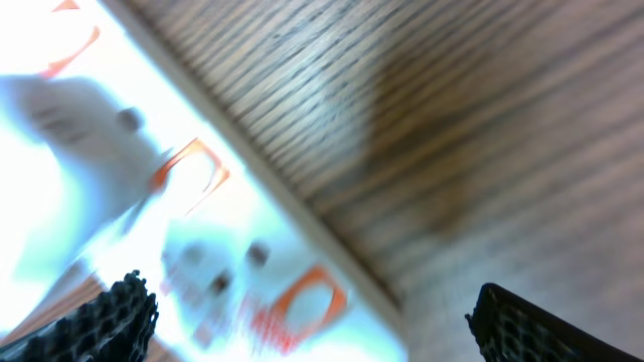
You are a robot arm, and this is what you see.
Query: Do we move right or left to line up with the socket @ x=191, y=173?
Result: Left
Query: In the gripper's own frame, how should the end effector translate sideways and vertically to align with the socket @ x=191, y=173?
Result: Left: 1.5 inches and up: 1.3 inches
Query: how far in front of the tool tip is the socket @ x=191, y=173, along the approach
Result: ~0.7 inches
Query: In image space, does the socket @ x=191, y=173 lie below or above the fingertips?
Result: Above
